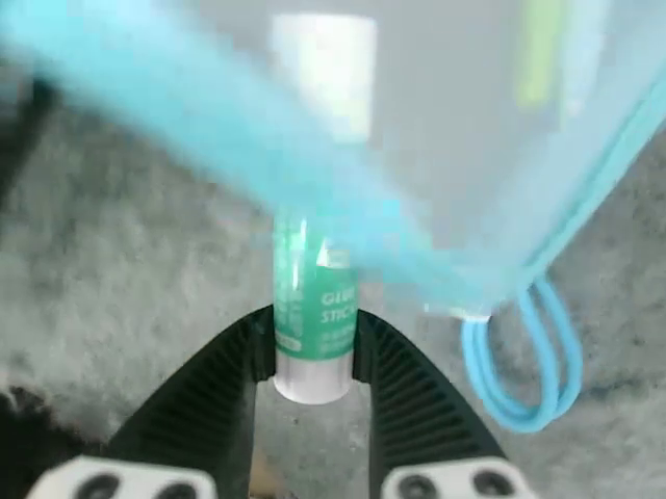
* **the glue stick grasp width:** 2.1 cm
